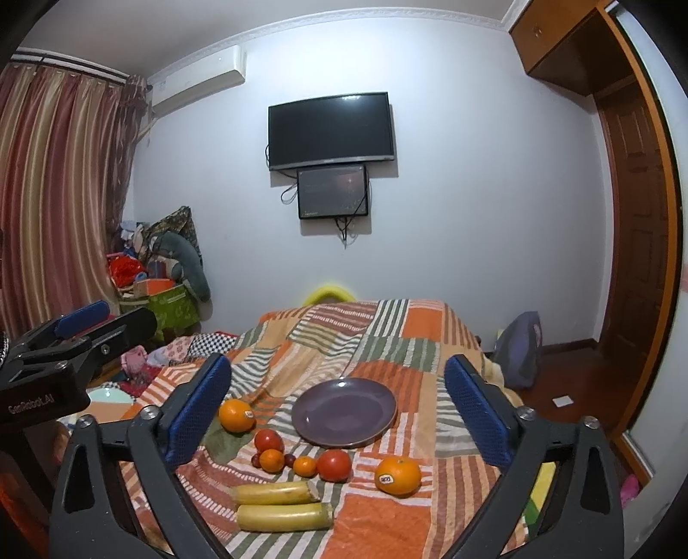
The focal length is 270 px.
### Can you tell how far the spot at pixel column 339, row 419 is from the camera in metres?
The depth is 0.44 m.

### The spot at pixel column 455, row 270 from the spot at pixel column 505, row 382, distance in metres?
Roughly 0.73 m in a straight line.

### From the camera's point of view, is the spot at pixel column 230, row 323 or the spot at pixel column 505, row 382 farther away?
The farther one is the spot at pixel column 230, row 323.

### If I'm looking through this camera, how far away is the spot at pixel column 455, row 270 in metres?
Its depth is about 1.46 m.

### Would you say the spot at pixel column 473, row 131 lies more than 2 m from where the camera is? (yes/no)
No

